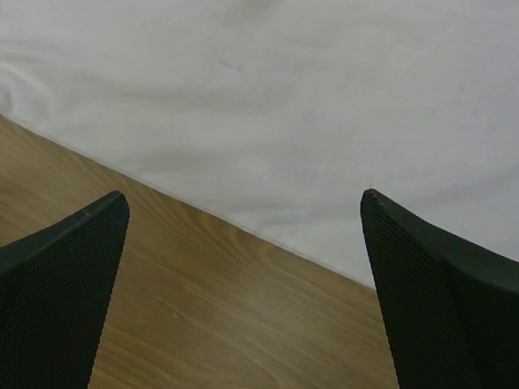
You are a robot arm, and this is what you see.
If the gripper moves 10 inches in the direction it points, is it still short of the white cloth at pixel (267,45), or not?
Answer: no
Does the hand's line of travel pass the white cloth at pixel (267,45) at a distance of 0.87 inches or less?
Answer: no
